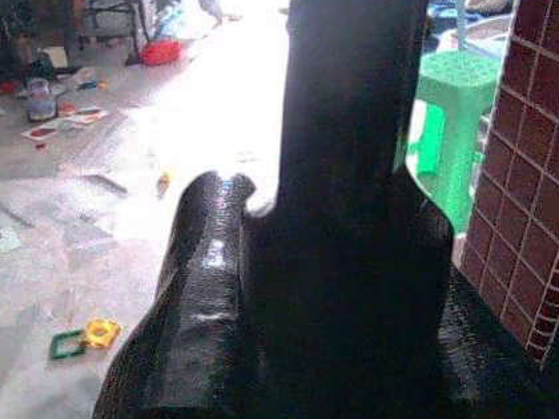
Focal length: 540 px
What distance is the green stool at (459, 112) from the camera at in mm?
~996 millimeters.

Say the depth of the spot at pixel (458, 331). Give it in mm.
~64 millimeters.

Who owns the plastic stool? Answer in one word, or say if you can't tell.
Unknown

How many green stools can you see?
Just one

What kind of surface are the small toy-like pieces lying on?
They are lying on a pale, shiny floor.

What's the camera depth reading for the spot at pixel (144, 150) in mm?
~1545 millimeters.

